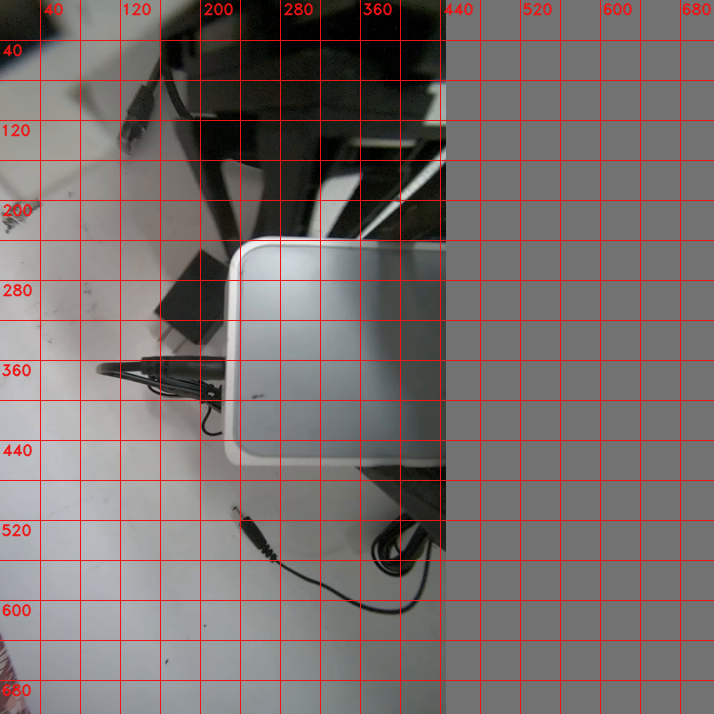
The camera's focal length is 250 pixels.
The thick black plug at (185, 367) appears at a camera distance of 3.2 inches.
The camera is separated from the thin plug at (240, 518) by 6.7 inches.
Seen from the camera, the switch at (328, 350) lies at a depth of 3.0 inches.
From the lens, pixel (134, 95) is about 7.7 inches away.
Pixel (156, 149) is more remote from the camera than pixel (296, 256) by 4.6 inches.
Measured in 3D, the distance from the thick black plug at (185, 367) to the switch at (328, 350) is 1.6 inches.
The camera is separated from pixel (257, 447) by 3.0 inches.
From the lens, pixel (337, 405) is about 3.0 inches away.
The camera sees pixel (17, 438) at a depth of 9.1 inches.
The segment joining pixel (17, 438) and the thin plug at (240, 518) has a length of 7.8 inches.
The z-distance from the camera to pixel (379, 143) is 3.0 inches.
